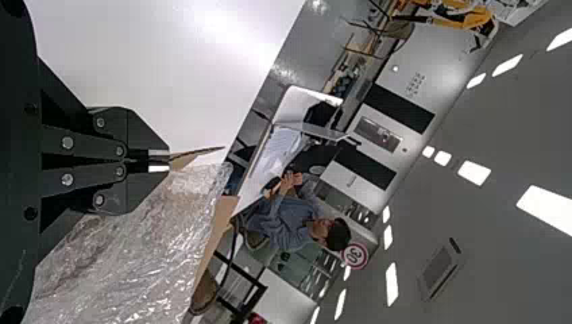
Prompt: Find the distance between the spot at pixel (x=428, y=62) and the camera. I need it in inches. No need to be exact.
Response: 375 inches

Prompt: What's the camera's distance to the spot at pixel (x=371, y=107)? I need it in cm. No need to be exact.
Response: 1038 centimetres

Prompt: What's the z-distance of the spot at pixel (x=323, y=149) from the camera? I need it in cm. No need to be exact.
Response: 177 centimetres

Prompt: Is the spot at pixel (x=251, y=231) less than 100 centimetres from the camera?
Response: no

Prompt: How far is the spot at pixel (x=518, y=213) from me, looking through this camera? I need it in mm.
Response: 3055 millimetres

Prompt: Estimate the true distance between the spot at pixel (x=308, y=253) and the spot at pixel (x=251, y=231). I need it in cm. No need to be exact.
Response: 1027 centimetres

